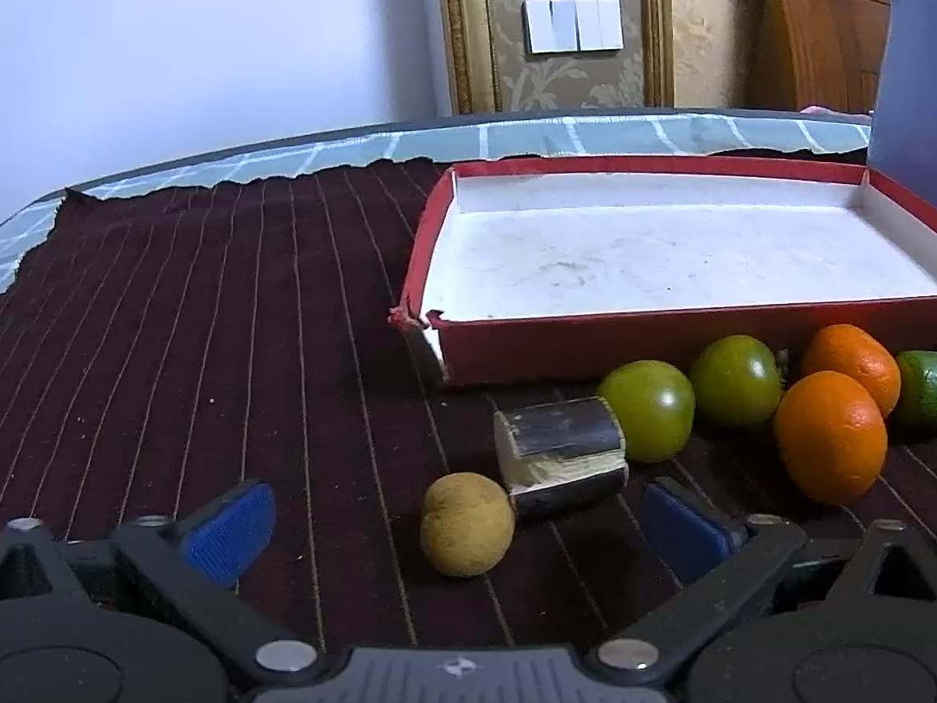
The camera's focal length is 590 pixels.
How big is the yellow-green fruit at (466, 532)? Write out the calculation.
True span: about 3.0 cm
Endpoints: (462, 577), (472, 473)
Apparent span = sqrt((472 - 462)^2 + (577 - 473)^2) = 104 px
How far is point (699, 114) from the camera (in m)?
0.566
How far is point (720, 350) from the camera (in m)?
0.193
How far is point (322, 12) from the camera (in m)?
0.815
